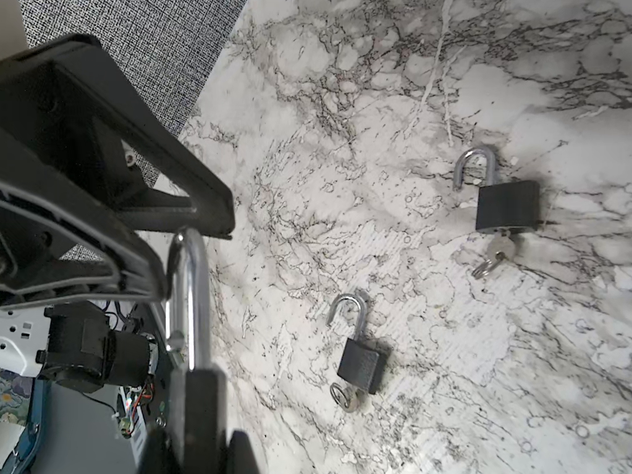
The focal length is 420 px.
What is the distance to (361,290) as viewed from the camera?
0.35m

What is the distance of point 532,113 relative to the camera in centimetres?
31.2

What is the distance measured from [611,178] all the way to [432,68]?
0.15 meters

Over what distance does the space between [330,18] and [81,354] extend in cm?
45.0

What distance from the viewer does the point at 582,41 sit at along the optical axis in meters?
0.31

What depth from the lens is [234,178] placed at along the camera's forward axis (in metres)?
0.52

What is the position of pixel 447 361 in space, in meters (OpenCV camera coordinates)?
(0.078, 0.074, 0.299)

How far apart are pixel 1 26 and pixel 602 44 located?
0.33 meters

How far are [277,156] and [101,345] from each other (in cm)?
28.6

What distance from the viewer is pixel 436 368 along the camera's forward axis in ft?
0.99

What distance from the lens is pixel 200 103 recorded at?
64.3 cm

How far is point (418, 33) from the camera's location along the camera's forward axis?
392 mm

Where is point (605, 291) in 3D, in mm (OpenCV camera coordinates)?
(142, 25, 263)

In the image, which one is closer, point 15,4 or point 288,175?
point 15,4

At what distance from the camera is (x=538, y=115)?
309mm

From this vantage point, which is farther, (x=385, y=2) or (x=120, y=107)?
(x=385, y=2)

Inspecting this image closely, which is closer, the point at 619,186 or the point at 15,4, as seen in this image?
the point at 15,4
